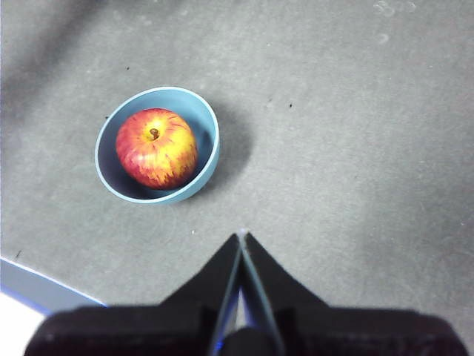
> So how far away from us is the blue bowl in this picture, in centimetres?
34.2 cm
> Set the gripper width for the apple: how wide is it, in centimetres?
7.2 cm
